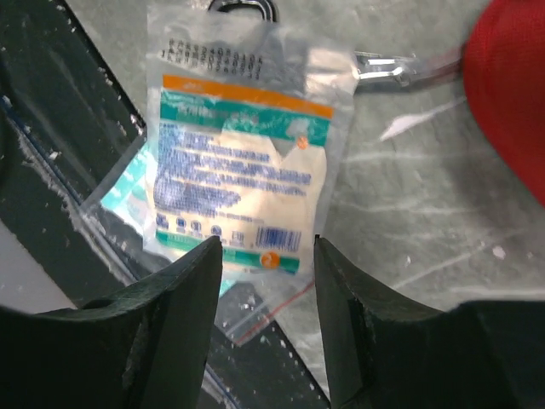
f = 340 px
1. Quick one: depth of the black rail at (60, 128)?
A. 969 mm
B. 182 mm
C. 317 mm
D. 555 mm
B
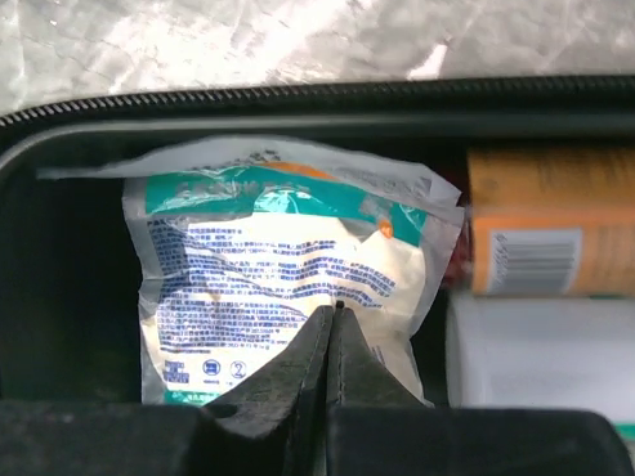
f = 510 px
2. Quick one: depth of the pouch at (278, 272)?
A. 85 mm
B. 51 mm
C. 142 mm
C
